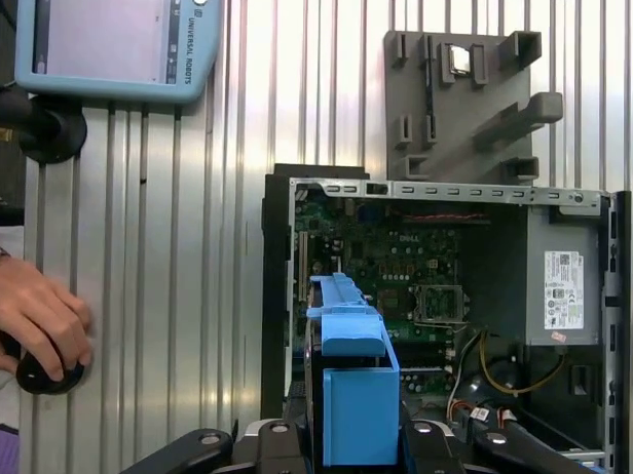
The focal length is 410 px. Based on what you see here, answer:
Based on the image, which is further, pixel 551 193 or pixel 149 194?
pixel 149 194

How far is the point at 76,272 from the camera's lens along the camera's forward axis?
50.0 centimetres

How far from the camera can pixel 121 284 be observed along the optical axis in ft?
1.658

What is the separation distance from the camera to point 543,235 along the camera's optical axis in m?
0.402

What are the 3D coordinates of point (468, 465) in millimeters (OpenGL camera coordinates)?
(39, -59, -104)

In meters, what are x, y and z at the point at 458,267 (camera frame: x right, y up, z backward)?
(0.187, -0.040, -0.534)

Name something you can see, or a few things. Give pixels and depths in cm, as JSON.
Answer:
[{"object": "pendant", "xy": [103, 45], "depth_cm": 48.5}, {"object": "grey power supply box", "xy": [561, 282], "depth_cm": 40.2}]

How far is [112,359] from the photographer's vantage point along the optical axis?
500 mm

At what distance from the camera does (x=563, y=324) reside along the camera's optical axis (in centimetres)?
40.1

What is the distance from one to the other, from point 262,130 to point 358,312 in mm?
445

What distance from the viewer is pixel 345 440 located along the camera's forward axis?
0.109m

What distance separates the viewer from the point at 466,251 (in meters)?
0.523

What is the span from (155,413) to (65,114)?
387 mm

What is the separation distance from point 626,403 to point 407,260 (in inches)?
10.50

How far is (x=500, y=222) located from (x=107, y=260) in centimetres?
46.9

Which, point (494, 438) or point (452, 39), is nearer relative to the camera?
point (494, 438)

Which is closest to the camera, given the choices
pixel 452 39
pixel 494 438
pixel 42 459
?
pixel 494 438

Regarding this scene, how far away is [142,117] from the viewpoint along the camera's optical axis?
518 millimetres
